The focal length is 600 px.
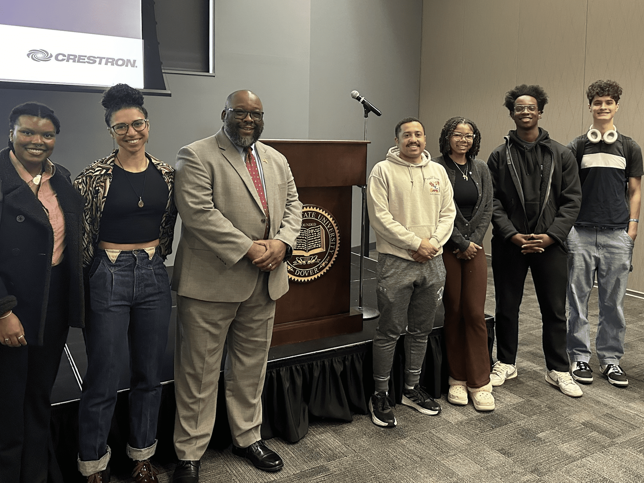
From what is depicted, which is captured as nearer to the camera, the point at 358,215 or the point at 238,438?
the point at 238,438

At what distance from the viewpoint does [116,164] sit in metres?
2.10

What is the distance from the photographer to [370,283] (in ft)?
14.0

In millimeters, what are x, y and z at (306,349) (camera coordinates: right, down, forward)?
(-70, 516, 2863)

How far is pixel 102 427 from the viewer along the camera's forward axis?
2.12 meters

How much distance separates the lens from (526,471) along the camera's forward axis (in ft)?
7.86

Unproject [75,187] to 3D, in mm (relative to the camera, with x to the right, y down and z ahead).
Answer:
(-818, -179, 2042)

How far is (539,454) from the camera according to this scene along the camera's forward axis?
253 centimetres

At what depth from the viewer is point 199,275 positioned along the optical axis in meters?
2.24

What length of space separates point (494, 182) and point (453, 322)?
767 mm

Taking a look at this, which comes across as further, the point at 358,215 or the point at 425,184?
the point at 358,215

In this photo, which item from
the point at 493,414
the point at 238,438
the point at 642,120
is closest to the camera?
the point at 238,438

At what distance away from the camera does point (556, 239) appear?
2969 mm

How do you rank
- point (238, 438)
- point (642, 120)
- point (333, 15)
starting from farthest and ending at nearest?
point (333, 15) > point (642, 120) > point (238, 438)

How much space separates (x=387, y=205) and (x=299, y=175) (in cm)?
45

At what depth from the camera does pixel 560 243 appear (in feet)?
9.82

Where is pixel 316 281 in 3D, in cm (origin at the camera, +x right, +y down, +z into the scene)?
(-3, 20, 301)

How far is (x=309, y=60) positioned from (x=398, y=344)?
379 centimetres

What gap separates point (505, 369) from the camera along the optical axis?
3.32 metres

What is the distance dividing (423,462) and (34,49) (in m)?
3.51

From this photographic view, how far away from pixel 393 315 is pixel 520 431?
815 millimetres

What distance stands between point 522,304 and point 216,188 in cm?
381
